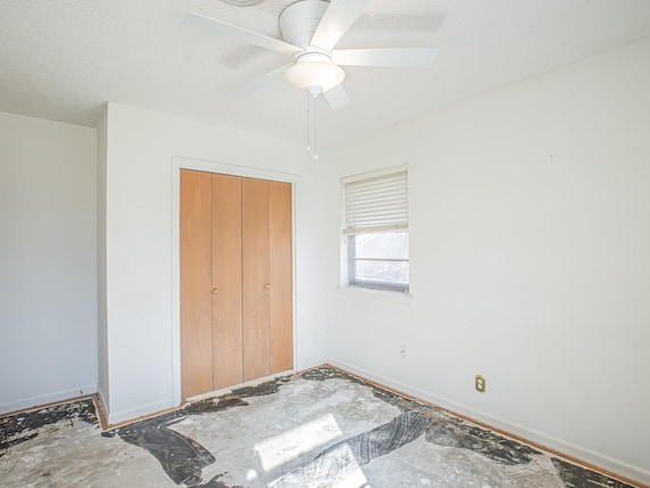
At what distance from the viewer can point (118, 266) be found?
2738 millimetres

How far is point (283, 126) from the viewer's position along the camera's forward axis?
10.8ft

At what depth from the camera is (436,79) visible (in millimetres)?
2399

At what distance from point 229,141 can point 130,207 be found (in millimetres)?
1059

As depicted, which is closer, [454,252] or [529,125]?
[529,125]

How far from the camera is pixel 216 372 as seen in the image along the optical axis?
325 cm

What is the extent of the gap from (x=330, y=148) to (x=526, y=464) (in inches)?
125

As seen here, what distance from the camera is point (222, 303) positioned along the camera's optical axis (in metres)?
3.29

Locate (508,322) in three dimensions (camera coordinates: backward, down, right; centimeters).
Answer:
(-254, 55, 128)

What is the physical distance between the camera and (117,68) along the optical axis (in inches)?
85.9

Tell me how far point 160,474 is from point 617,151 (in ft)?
10.5

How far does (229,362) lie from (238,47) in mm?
2592

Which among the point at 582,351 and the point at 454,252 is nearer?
the point at 582,351

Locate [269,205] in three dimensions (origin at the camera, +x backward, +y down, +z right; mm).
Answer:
(-3610, -388, -562)

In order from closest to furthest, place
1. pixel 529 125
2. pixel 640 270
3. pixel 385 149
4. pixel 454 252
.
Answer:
pixel 640 270
pixel 529 125
pixel 454 252
pixel 385 149

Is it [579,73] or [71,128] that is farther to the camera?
[71,128]

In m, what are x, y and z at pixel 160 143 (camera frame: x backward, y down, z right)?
(-2.94, -0.82, -1.35)

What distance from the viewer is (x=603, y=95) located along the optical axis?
6.98 feet

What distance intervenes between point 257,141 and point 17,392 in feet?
9.74

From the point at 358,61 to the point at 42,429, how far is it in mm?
3249

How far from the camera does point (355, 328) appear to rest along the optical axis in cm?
370

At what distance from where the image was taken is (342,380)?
11.6 feet

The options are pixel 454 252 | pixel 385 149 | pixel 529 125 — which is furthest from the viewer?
pixel 385 149
